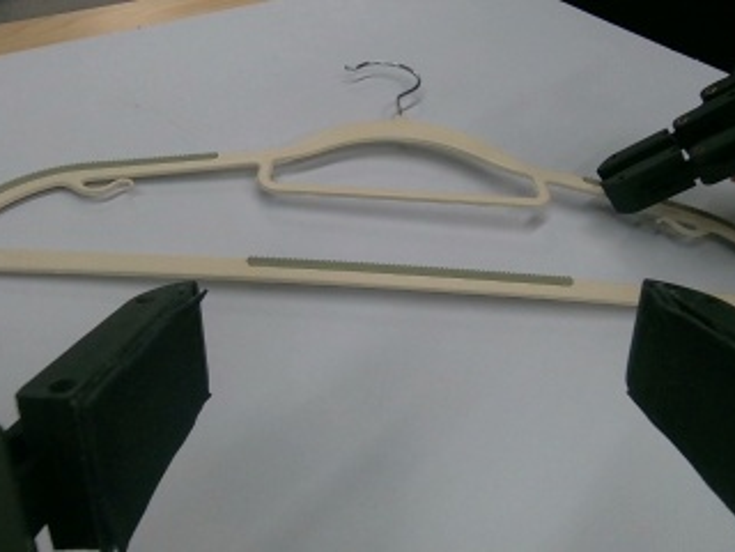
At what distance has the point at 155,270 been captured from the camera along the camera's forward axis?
0.213 meters

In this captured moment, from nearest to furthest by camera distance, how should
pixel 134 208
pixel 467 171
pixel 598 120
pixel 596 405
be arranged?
pixel 596 405
pixel 134 208
pixel 467 171
pixel 598 120

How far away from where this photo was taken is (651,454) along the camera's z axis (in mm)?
187

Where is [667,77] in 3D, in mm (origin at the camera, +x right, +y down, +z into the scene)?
(254, -169, 420)

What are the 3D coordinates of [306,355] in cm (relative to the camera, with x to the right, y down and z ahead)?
(-2.4, 3.1, 19.8)

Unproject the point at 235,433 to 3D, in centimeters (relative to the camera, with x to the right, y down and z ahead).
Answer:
(-4.6, 5.5, 17.3)

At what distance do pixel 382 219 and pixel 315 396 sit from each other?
0.349 ft

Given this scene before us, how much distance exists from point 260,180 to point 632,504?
0.216 m

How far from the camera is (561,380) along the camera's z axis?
0.204 m

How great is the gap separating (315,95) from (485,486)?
0.262m

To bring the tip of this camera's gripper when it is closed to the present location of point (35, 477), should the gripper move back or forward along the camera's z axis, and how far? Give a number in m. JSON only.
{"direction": "back", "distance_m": 0.052}

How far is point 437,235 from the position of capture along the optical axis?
254 millimetres

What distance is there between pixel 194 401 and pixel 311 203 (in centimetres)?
18.0

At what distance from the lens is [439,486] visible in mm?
169

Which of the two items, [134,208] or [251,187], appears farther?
[251,187]

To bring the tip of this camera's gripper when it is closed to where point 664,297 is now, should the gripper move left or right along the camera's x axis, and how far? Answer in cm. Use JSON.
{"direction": "right", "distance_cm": 4.2}

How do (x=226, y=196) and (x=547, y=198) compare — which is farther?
(x=547, y=198)

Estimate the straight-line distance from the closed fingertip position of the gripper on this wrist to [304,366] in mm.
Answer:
93

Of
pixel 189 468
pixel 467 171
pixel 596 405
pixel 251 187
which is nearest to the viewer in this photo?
pixel 189 468

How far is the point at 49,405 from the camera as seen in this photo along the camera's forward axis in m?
0.060

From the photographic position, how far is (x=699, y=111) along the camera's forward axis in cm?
26.0

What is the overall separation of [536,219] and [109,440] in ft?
0.812

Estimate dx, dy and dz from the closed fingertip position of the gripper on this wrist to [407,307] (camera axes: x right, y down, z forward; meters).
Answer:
(0.008, 0.007, 0.107)

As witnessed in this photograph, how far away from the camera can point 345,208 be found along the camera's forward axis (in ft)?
0.850

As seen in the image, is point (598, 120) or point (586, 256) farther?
point (598, 120)

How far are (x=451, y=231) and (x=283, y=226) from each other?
85mm

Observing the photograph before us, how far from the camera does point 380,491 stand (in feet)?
0.544
